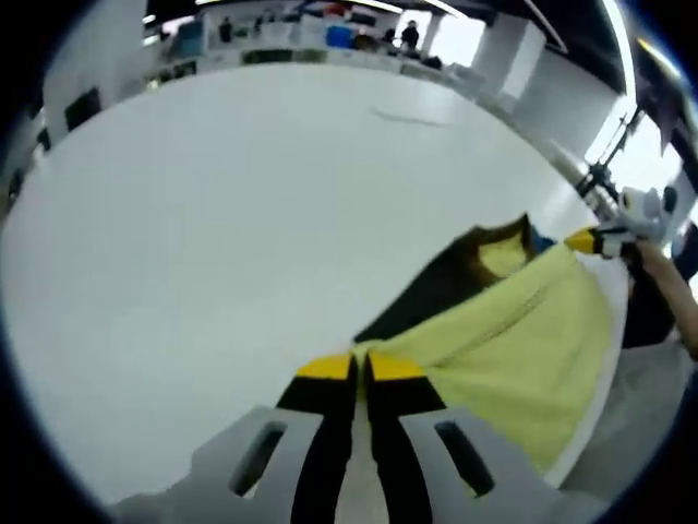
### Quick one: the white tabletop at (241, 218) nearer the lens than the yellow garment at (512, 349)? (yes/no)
no

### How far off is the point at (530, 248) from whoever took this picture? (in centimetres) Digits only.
21.2

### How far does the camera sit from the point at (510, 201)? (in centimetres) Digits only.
28.8

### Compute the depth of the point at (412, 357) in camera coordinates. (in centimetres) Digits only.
12.1

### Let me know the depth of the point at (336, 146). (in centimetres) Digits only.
25.8

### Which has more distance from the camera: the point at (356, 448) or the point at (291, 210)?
point at (291, 210)

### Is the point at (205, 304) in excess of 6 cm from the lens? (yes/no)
yes

